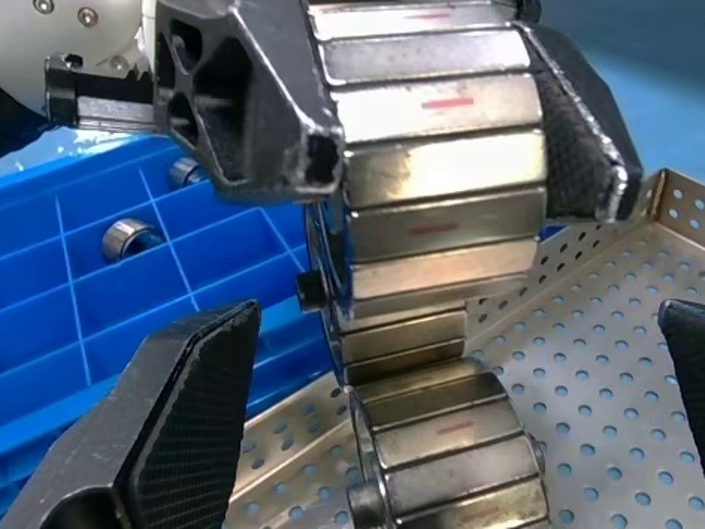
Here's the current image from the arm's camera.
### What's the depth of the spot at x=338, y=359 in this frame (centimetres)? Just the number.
14.7

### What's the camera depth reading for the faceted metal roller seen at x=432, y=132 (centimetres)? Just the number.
7.8

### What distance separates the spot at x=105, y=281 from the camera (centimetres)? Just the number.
33.1

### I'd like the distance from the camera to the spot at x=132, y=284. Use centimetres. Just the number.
33.7

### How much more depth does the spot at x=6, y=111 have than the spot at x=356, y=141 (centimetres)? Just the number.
11.1

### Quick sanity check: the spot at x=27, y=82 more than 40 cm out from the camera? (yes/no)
no

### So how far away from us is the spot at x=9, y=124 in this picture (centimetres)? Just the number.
19.2

